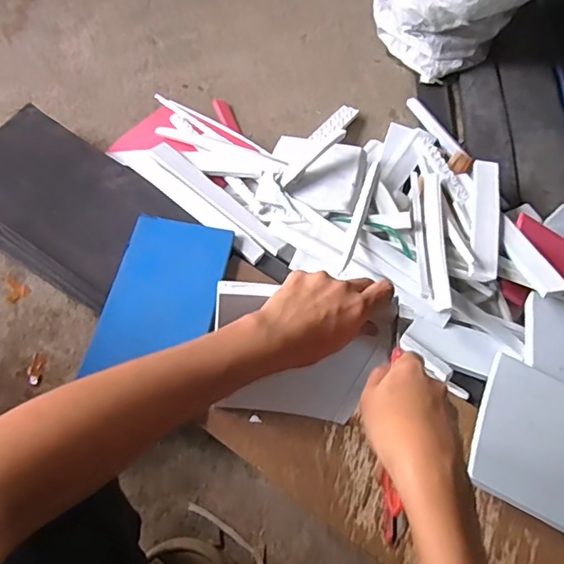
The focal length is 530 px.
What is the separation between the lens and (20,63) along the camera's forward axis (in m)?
1.021

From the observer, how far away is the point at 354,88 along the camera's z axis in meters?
1.078

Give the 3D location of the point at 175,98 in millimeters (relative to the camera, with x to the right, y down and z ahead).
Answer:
(-213, -363, 1001)

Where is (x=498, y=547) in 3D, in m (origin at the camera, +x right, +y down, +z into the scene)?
(0.240, 0.296, 0.643)

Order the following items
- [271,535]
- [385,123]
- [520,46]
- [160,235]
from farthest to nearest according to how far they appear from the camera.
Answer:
[520,46], [385,123], [160,235], [271,535]

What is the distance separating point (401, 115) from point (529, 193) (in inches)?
11.08

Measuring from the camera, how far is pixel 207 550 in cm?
62.5

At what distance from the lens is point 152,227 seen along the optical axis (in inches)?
30.38

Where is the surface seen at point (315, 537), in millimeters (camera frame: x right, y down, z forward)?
(38, 316, 686)

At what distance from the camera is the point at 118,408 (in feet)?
0.942

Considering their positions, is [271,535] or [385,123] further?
[385,123]

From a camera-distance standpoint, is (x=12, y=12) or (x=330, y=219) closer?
(x=330, y=219)

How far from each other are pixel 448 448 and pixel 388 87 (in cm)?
91.5

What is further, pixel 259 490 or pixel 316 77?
pixel 316 77

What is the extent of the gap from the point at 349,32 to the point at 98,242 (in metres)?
0.769

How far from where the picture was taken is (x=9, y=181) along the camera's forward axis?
79.5cm

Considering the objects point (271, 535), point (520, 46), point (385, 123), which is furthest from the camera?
point (520, 46)

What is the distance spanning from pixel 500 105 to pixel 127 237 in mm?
778

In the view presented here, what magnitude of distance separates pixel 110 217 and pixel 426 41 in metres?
0.737

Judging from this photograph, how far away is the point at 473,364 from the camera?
0.716 meters

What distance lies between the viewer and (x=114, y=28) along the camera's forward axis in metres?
1.105

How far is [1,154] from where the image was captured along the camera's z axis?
0.813m

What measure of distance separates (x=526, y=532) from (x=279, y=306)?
0.452 meters
